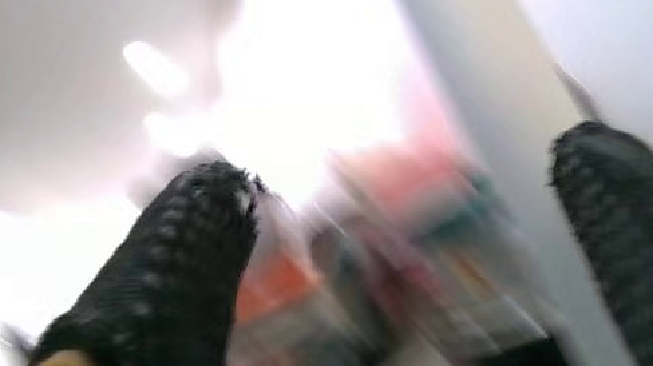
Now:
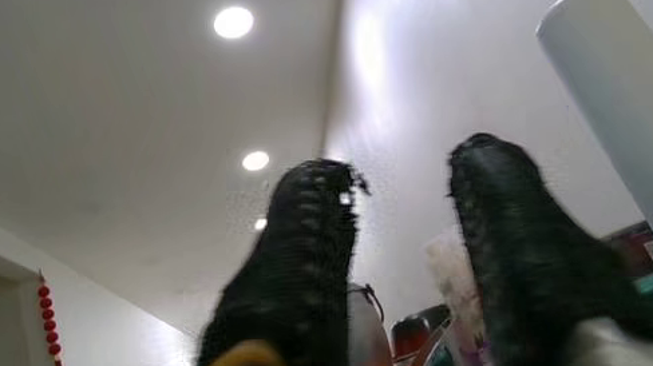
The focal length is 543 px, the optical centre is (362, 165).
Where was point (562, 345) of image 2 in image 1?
on the gripper
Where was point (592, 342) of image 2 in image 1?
on the gripper
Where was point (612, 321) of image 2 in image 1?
on the gripper
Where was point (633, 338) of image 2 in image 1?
on the gripper
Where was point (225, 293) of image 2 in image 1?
on the gripper
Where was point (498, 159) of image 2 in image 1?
on the gripper
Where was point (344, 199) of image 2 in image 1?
on the gripper
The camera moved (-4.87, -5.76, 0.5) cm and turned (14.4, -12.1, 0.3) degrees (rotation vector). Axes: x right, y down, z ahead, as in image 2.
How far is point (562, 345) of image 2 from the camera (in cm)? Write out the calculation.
Same point in image 1: it moves with the camera, so can't triangulate
Depth by eye ≈ 7.5 cm
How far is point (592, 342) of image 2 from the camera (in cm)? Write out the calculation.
Same point in image 1: it moves with the camera, so can't triangulate
Depth by eye ≈ 7.3 cm
